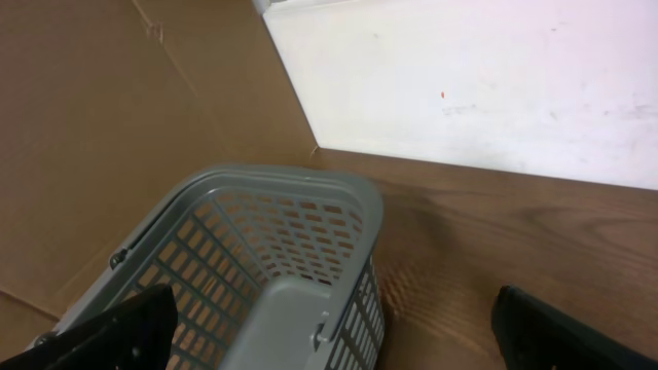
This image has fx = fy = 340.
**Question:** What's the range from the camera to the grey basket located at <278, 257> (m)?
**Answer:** 0.556 metres

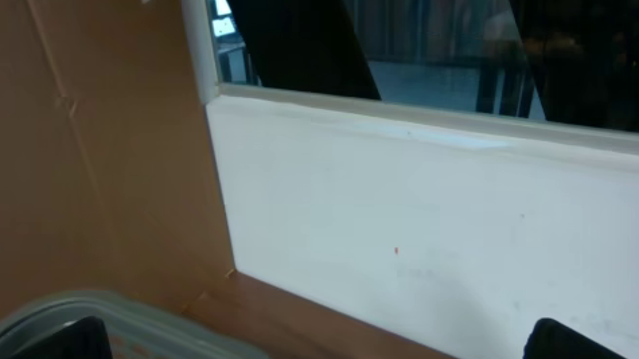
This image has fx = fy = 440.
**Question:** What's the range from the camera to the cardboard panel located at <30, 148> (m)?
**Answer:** 0.506 metres

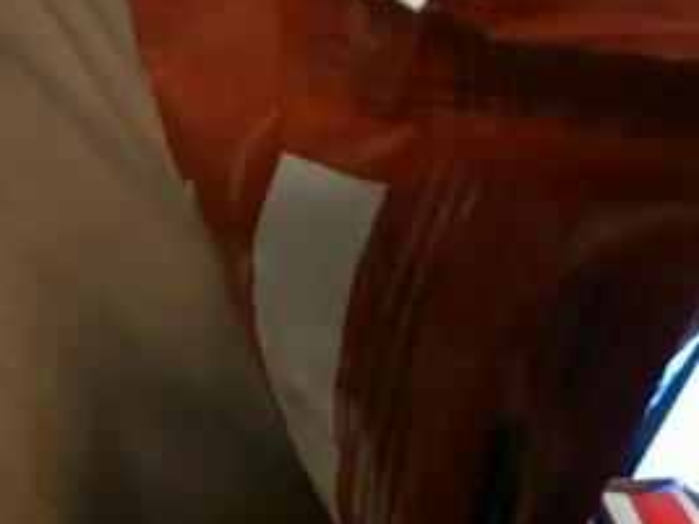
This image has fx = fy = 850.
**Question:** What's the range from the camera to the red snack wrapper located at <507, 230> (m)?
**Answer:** 0.062 metres

